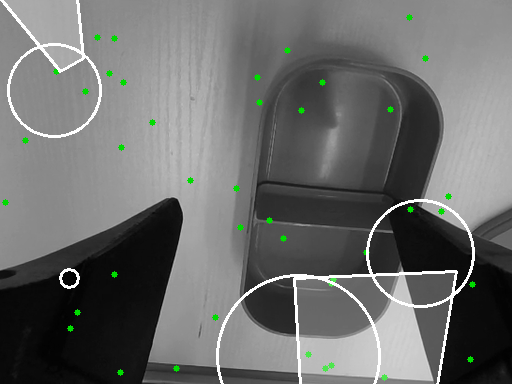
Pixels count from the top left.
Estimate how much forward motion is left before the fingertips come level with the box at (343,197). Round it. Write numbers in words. seven centimetres
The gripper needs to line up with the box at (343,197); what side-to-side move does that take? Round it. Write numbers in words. right four centimetres
